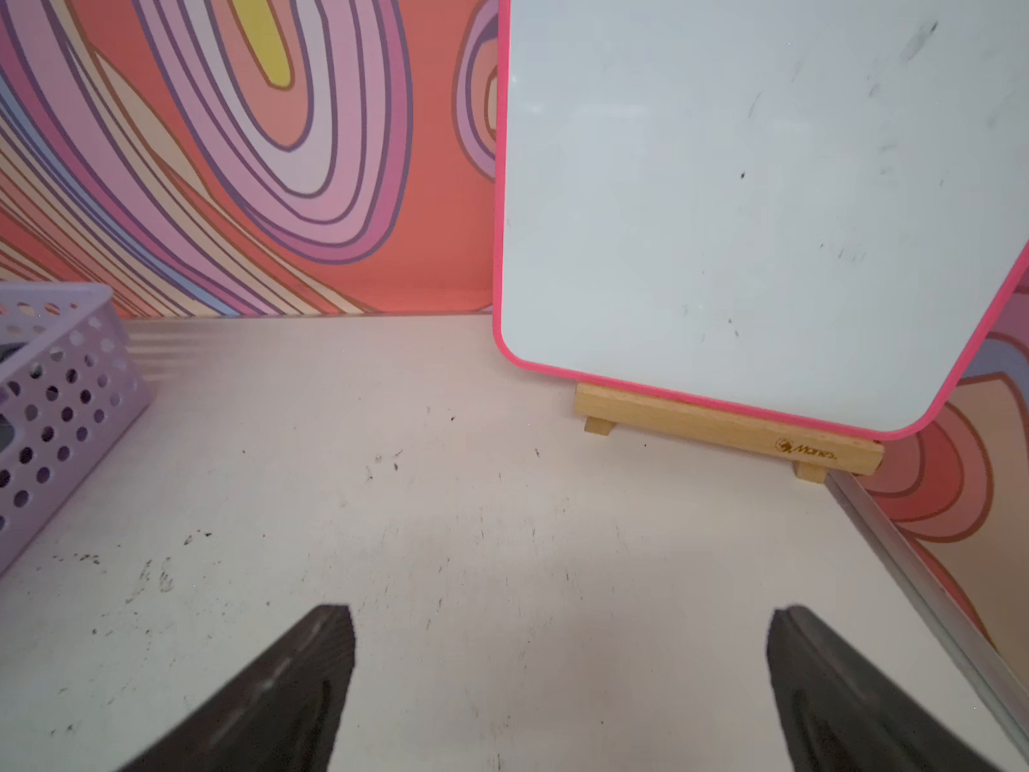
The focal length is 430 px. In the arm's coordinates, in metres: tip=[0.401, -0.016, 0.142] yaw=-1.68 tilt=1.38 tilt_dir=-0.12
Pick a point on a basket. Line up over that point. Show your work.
Basket: at (63, 395)
Spot straight below the gripper: below the picture
Error right in the picture ≈ -0.284 m
Error up in the picture ≈ 0.142 m
Picture right, in the arm's axes = (cos(yaw), sin(yaw)) = (cos(-1.68), sin(-1.68)) = (-0.109, -0.994)
Picture up, in the arm's axes = (-sin(yaw), cos(yaw)) = (0.994, -0.109)
Move = error right · picture right + error up · picture up = -0.284 · (-0.109, -0.994) + 0.142 · (0.994, -0.109) = (0.172, 0.267) m
Goal = tip + move = (0.401, -0.016) + (0.172, 0.267) = (0.573, 0.251) m
Distance to move = √(0.172² + 0.267²) = 0.318 m
Lined up already (within 0.02 m)? 0.318 ≥ 0.02, so no
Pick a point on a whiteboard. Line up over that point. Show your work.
Whiteboard: at (788, 181)
Spot straight below the gripper: below the picture
Error right in the picture ≈ 0.104 m
Error up in the picture ≈ 0.195 m
Picture right, in the arm's axes = (cos(yaw), sin(yaw)) = (cos(-1.68), sin(-1.68)) = (-0.109, -0.994)
Picture up, in the arm's axes = (-sin(yaw), cos(yaw)) = (0.994, -0.109)
Move = error right · picture right + error up · picture up = 0.104 · (-0.109, -0.994) + 0.195 · (0.994, -0.109) = (0.182, -0.125) m
Goal = tip + move = (0.401, -0.016) + (0.182, -0.125) = (0.583, -0.141) m
Distance to move = √(0.182² + (-0.125)²) = 0.221 m
Lined up already (within 0.02 m)? 0.221 ≥ 0.02, so no
